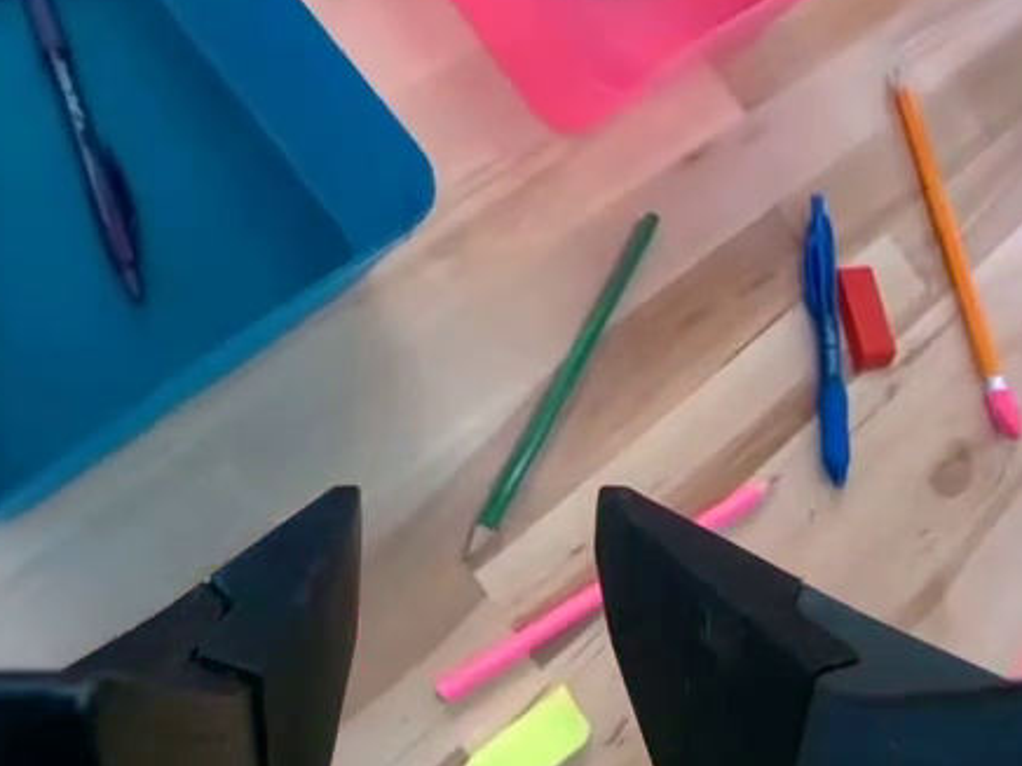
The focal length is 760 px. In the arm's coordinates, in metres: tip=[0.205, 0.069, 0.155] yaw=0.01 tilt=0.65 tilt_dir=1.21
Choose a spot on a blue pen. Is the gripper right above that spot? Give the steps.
Blue pen: at (821, 254)
Spot straight below the gripper: (323, 564)
Error right in the picture ≈ 0.232 m
Error up in the picture ≈ 0.146 m
Picture right, in the arm's axes = (cos(yaw), sin(yaw)) = (cos(0.01), sin(0.01)) = (1.000, 0.010)
Picture up, in the arm's axes = (-sin(yaw), cos(yaw)) = (-0.010, 1.000)
Move = error right × picture right + error up × picture up = 0.232 × (1.000, 0.010) + 0.146 × (-0.010, 1.000) = (0.231, 0.148) m
Target = tip + move = (0.205, 0.069) + (0.231, 0.148) = (0.436, 0.217) m
Length of the move = √(0.231² + 0.148²) = 0.274 m
Lined up (within 0.02 m)? 0.274 ≥ 0.02, so no
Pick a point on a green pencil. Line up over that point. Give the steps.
Green pencil: at (570, 371)
Spot straight below the gripper: (323, 564)
Error right in the picture ≈ 0.100 m
Error up in the picture ≈ 0.078 m
Picture right, in the arm's axes = (cos(yaw), sin(yaw)) = (cos(0.01), sin(0.01)) = (1.000, 0.010)
Picture up, in the arm's axes = (-sin(yaw), cos(yaw)) = (-0.010, 1.000)
Move = error right × picture right + error up × picture up = 0.100 × (1.000, 0.010) + 0.078 × (-0.010, 1.000) = (0.099, 0.079) m
Target = tip + move = (0.205, 0.069) + (0.099, 0.079) = (0.304, 0.148) m
Length of the move = √(0.099² + 0.079²) = 0.127 m
Lined up already (within 0.02 m)? 0.127 ≥ 0.02, so no
